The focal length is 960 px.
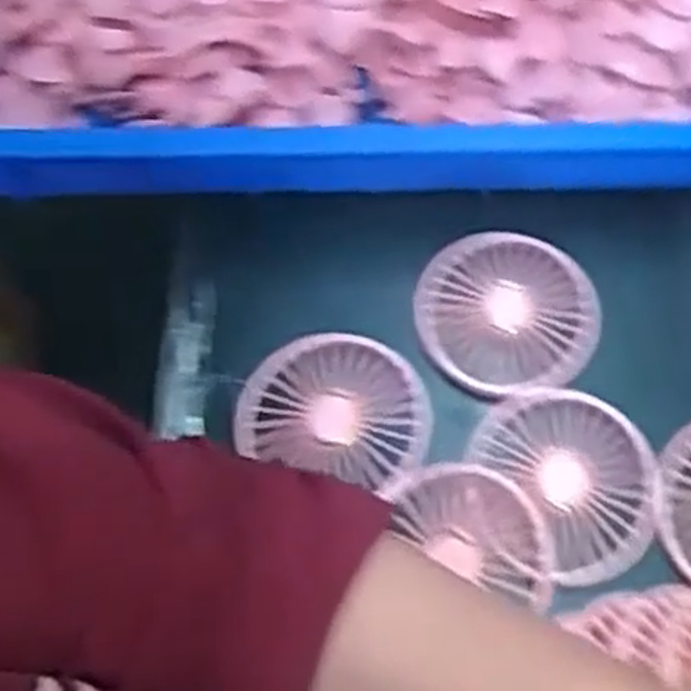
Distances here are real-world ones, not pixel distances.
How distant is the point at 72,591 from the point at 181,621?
0.053 metres

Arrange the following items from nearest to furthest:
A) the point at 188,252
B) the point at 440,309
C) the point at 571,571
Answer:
the point at 571,571 < the point at 440,309 < the point at 188,252

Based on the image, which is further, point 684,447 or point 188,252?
point 188,252

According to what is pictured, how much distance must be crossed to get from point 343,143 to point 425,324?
0.102 meters

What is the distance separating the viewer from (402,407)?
48.2cm

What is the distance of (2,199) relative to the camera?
0.557 m

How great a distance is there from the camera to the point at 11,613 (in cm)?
28.4

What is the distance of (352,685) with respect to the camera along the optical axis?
36.7cm

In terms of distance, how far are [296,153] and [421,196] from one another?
0.087 m

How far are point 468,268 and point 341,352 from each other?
0.078 m

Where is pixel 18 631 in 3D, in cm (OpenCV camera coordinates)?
(-8.5, 7.3, 28.9)

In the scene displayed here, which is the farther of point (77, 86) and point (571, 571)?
point (77, 86)

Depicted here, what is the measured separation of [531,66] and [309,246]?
161 mm

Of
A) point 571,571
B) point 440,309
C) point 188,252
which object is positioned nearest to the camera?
point 571,571

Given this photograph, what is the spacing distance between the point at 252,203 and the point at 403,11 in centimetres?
14.1

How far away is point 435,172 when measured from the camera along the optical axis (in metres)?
0.495

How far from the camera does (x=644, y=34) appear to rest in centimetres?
51.0

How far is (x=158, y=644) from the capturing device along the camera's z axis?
352 mm

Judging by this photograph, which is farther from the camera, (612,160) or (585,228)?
(585,228)

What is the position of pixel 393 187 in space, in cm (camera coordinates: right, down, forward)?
(2.6, -8.7, 52.6)

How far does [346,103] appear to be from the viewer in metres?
0.543

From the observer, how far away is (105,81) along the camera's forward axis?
542mm

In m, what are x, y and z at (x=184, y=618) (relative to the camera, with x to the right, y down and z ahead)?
(-0.051, 0.087, 0.350)
